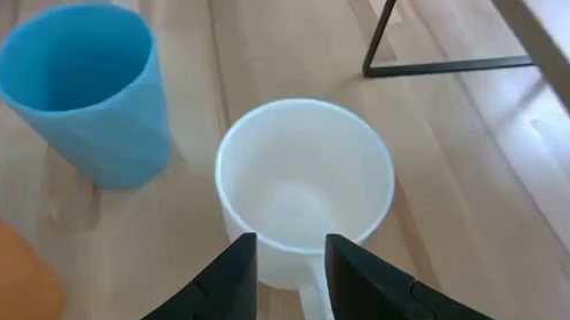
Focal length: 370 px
How much farther forward along the gripper's pointing direction is the blue mug @ (85, 90) than the fingertips? Answer in a sentence. In the gripper's forward direction, the gap from the tips to the blue mug @ (85, 90) measures 16.9 centimetres.
Measure how far the blue mug @ (85, 90) sits above or below the gripper's centerline in the wrist view. Answer in a sentence. Relative to where the jaws point in the wrist view, the blue mug @ (85, 90) is 2.8 centimetres up.
Need to know: does aligning with the blue mug @ (85, 90) require a leftward move of the jaws? Yes.
